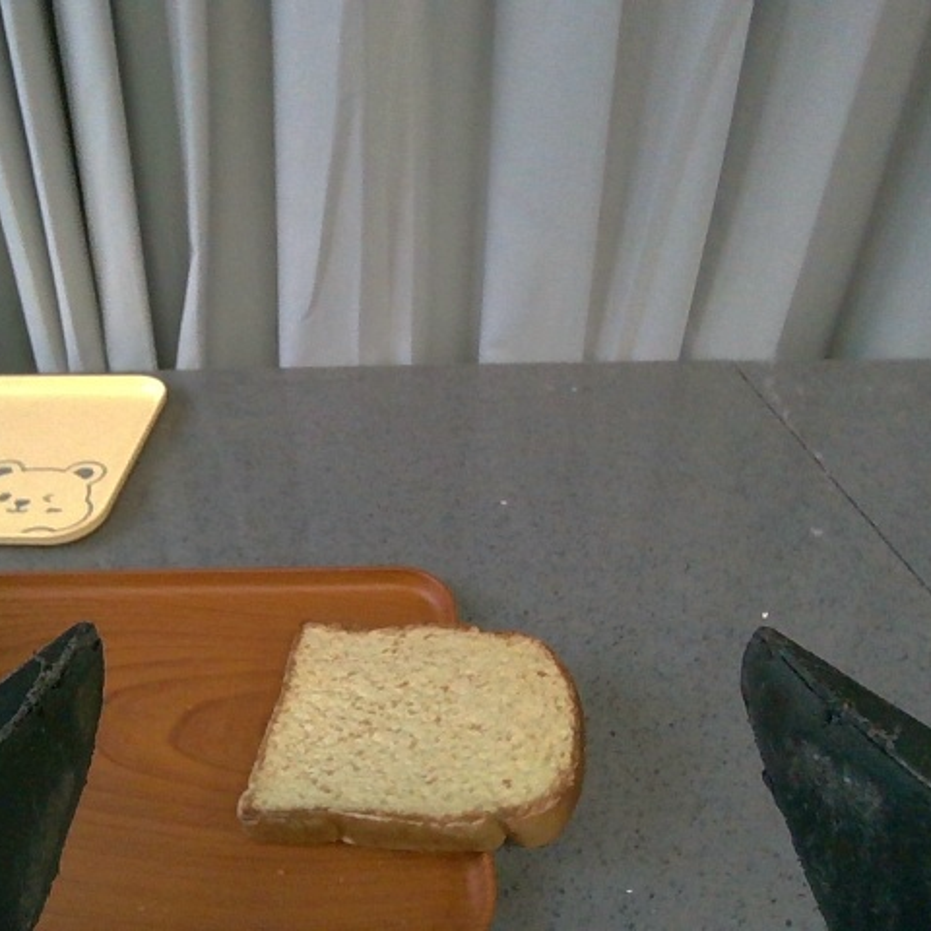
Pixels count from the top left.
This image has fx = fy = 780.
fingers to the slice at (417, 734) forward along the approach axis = 16.8 centimeters
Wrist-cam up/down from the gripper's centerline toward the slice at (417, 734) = down
